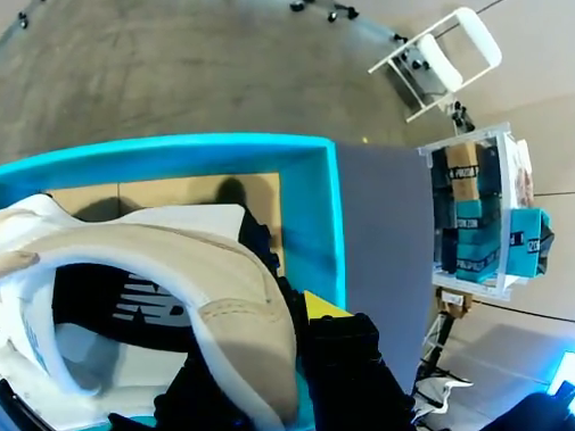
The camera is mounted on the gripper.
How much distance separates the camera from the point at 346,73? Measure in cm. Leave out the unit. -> 126.1
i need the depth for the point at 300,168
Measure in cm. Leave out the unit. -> 24.2
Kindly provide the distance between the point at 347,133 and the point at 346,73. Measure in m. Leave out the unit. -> 0.422
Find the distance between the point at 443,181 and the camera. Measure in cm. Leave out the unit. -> 107.6
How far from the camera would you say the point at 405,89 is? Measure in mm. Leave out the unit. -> 1438
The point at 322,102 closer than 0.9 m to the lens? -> no
